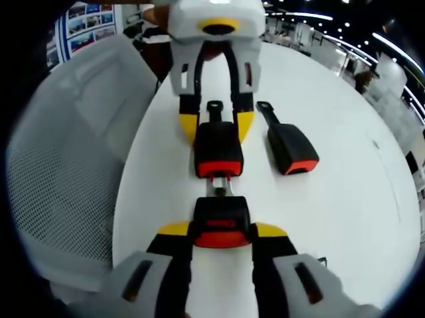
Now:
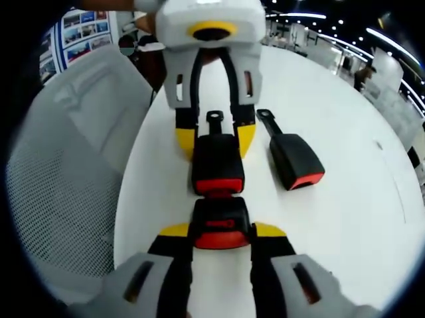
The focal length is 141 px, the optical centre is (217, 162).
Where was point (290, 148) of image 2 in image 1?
[287, 136]
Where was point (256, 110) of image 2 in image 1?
[256, 101]
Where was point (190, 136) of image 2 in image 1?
[193, 121]
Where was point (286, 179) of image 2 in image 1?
[282, 164]
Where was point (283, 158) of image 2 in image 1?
[280, 144]
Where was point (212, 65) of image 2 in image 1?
[215, 58]
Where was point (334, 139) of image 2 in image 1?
[330, 134]
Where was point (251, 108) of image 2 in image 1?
[250, 96]
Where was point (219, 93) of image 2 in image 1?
[220, 84]
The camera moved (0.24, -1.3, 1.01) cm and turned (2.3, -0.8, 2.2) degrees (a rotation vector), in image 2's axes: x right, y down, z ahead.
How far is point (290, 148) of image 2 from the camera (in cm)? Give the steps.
Same point in image 1: (287, 136)
Lens distortion: too large to triangulate
Depth: about 14.8 cm
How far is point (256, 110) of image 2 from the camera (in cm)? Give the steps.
Same point in image 1: (256, 101)
Lens distortion: too large to triangulate
Depth: about 23.0 cm
